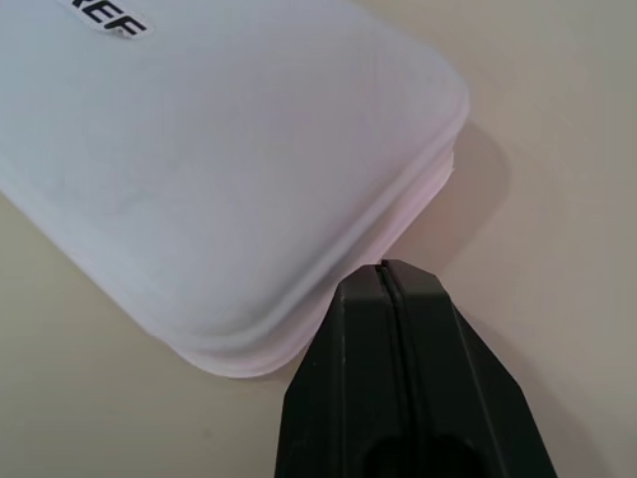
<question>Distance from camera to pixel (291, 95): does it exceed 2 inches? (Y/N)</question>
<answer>Y.</answer>
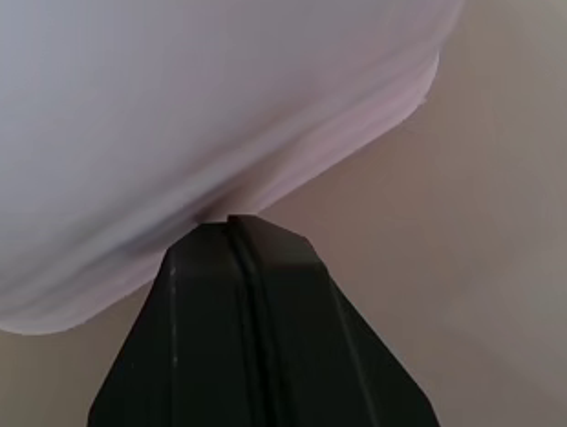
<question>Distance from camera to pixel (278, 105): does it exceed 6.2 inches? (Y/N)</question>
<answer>N.</answer>
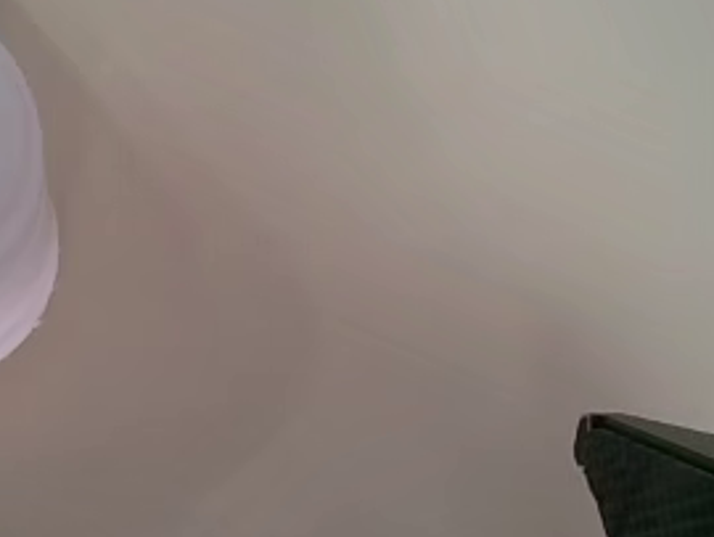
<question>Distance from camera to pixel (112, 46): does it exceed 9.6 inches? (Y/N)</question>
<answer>N.</answer>
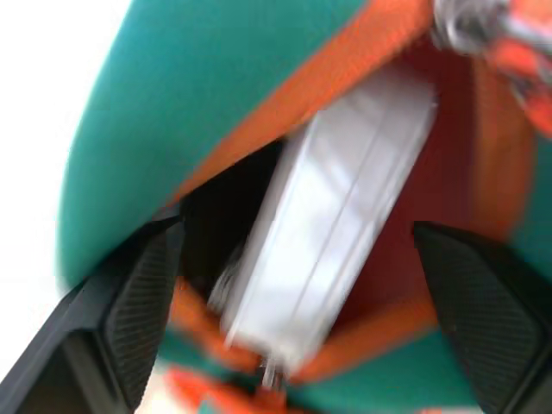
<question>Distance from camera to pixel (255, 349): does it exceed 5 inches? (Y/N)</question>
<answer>N.</answer>
